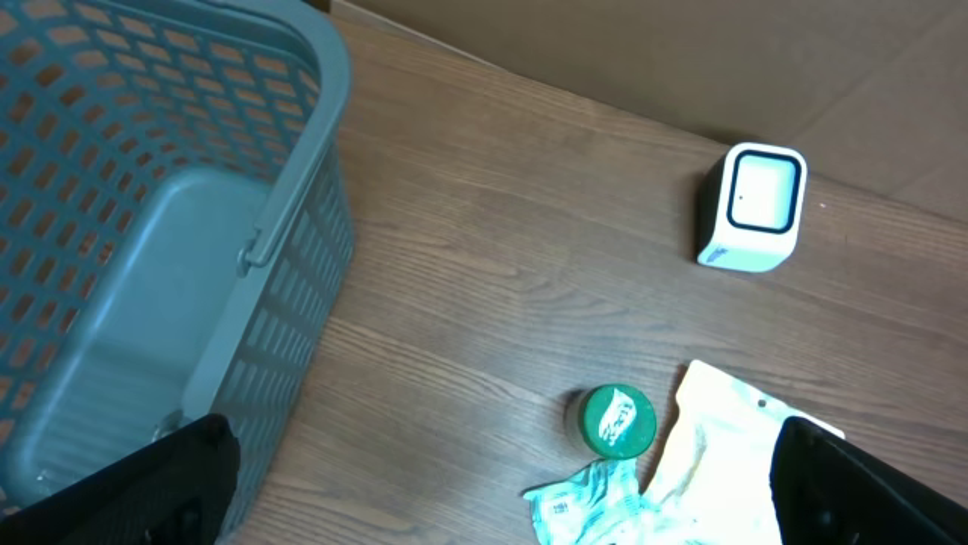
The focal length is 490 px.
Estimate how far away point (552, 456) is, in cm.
50.2
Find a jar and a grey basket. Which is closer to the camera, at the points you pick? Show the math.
Jar: pixel (610, 415), depth ~ 43.4 cm
Grey basket: pixel (176, 235), depth ~ 53.2 cm
Depths: 43.4 < 53.2
Answer: jar
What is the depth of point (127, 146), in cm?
47.6
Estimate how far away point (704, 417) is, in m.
0.502
